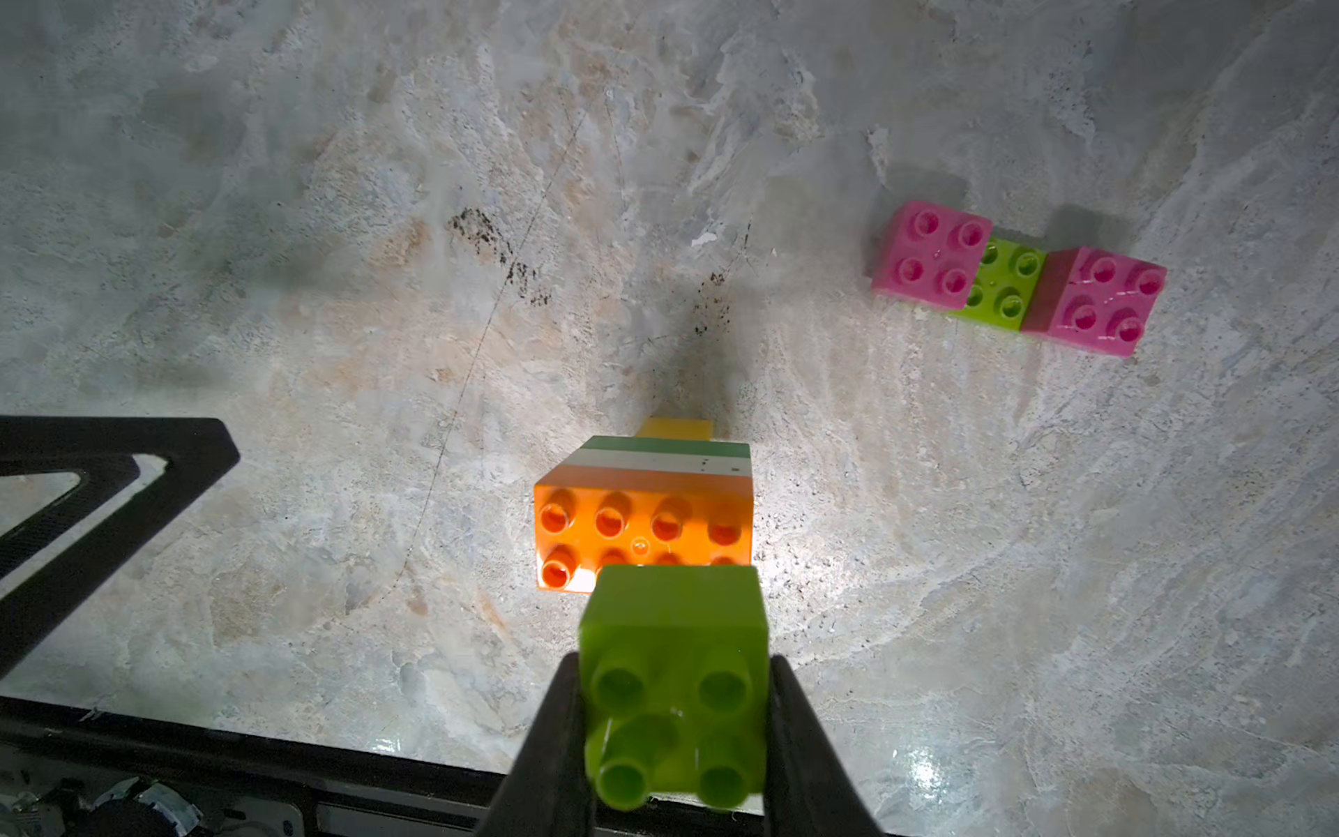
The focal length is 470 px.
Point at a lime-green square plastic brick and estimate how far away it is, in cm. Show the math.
Location: (671, 623)
Opposite edges: (582, 688), (767, 684)
Size in the image = sqrt((767 - 582)^2 + (688 - 684)^2) = 185 px
True size: about 3.1 cm
Distance from the camera = focal length * true size / size in the image = 470 * 3.1 / 185 = 7.9 cm
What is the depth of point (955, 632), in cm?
23.4
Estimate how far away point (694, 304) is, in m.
0.215
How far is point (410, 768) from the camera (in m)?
0.280
